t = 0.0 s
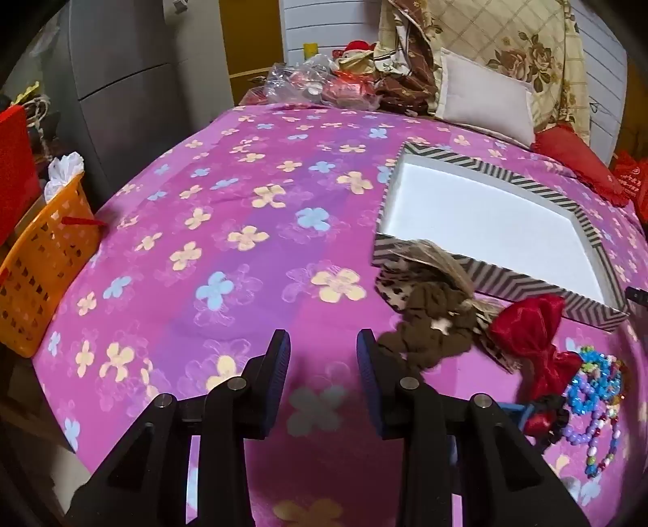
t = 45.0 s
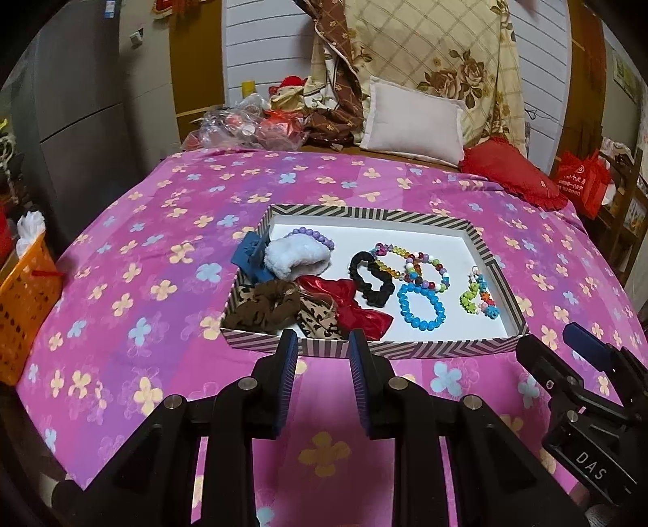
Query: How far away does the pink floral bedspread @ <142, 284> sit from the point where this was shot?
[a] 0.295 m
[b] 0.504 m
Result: a
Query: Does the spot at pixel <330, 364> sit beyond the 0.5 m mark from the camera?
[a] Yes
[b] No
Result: b
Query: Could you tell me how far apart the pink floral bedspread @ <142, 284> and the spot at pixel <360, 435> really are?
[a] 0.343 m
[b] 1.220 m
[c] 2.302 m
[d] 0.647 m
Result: a
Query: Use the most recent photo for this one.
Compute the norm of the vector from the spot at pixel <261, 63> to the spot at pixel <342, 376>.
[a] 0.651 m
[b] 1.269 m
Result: b
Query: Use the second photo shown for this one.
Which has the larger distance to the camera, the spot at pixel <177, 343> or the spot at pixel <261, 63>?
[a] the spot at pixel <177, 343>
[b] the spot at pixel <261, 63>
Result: b
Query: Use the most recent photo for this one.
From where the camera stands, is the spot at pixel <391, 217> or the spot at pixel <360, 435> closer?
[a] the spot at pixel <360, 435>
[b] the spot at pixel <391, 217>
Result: a
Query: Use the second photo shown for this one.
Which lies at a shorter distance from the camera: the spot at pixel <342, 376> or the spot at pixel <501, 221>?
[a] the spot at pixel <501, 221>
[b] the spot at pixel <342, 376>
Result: b
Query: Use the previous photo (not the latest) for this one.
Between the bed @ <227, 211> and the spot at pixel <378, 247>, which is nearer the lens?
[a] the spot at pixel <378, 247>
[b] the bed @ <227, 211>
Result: a
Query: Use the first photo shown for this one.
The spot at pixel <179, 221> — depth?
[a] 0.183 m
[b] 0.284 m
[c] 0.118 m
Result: b
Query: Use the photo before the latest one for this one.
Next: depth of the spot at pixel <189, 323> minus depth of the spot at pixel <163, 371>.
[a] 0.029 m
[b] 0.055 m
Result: a
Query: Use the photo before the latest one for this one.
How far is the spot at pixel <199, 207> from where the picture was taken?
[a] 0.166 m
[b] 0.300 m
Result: b
